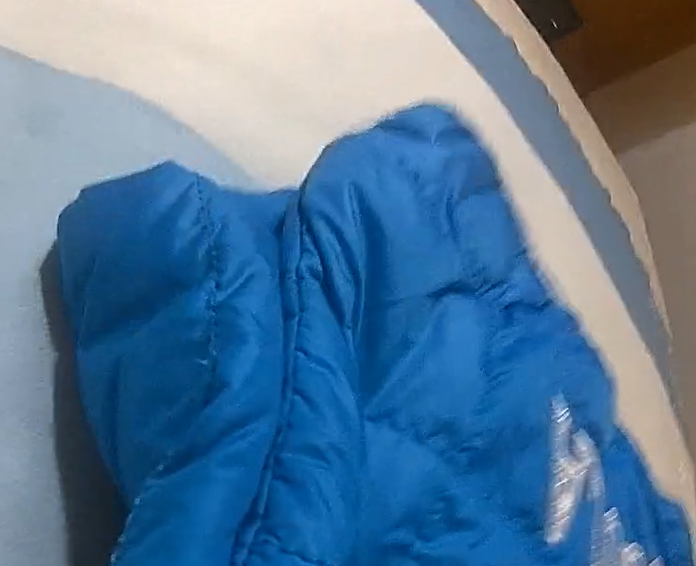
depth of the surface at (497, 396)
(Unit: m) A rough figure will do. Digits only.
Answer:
0.18
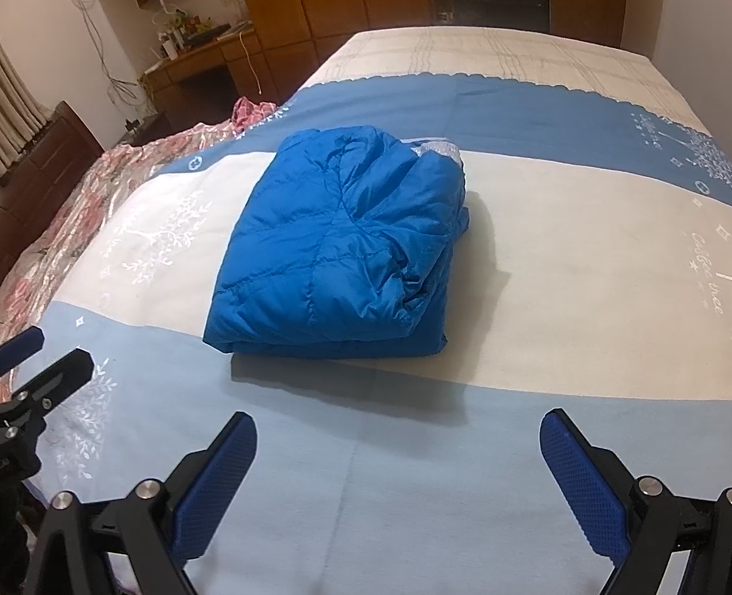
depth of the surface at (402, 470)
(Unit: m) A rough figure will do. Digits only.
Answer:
0.27
